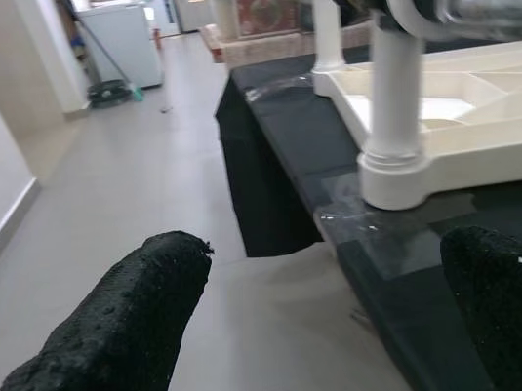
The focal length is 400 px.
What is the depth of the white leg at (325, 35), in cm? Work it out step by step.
Physical span ≈ 3.5 cm
Opposite edges: (315, 36), (341, 35)
Apparent span = sqrt((341 - 315)^2 + (36 - 35)^2) = 26 px
Distance from the camera = focal length * physical span / apparent span = 400 * 3.5 / 26 = 53.8 cm
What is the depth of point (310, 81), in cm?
62.7
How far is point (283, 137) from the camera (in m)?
0.451
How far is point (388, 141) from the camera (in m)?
0.284
